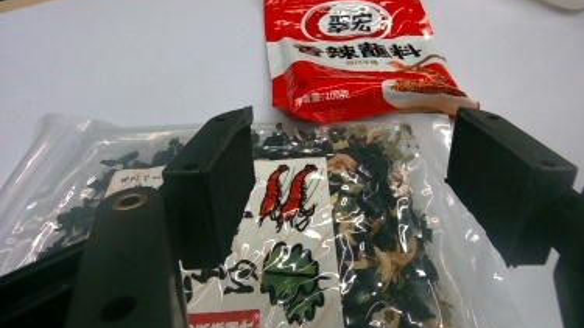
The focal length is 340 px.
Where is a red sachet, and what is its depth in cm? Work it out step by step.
Location: (351, 38)
Edge pixels: (267, 49), (432, 37)
Size in pixels = sqrt((432 - 267)^2 + (49 - 37)^2) = 165 px
Actual size ≈ 15.1 cm
Distance from the camera = focal length * actual size / size in pixels = 340 * 15.1 / 165 = 31.1 cm
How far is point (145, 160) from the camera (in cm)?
20.4
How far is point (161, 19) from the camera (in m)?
0.328
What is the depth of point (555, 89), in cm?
27.6
